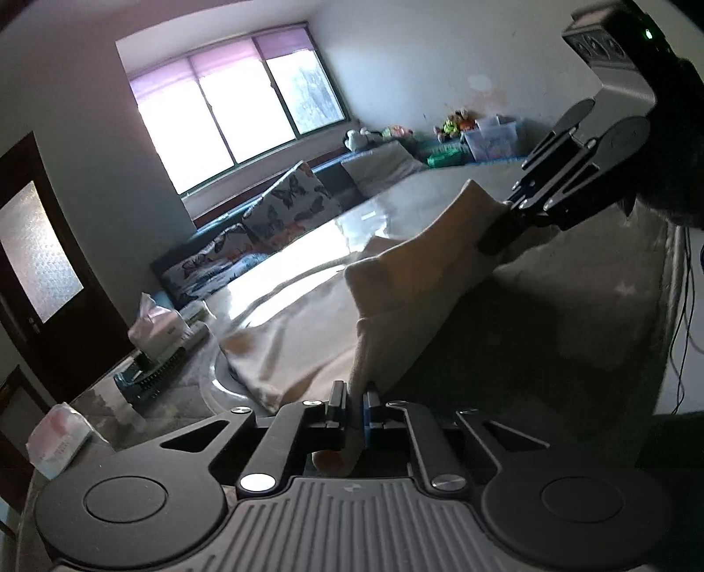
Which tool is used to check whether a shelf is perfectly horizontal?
A spirit level
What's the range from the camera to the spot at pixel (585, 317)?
210 millimetres
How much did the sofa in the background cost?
Can't tell from the photo
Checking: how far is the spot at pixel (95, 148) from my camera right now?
1449 millimetres
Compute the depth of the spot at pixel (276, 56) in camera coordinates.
2558 millimetres
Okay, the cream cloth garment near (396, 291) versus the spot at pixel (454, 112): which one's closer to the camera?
the cream cloth garment near (396, 291)
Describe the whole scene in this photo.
Two black grippers hold a pale, cream-coloured cloth over a table in a dimly lit room. Behind it are a sofa with cushions, a bright window and a dark door with a glass panel. Packs of tissues sit at the left side of the table, and toys and a plastic bin are in the background.
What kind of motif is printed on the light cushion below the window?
Butterfly-like shapes
